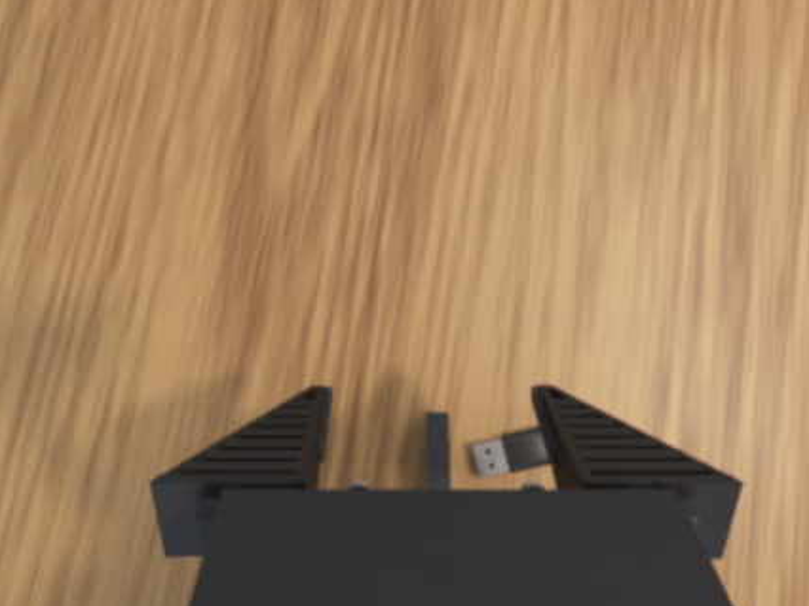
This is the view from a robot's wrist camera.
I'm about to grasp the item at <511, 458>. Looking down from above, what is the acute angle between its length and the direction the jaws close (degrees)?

About 12°

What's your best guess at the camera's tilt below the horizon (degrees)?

About 83°

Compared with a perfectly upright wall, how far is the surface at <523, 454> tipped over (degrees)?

About 88°

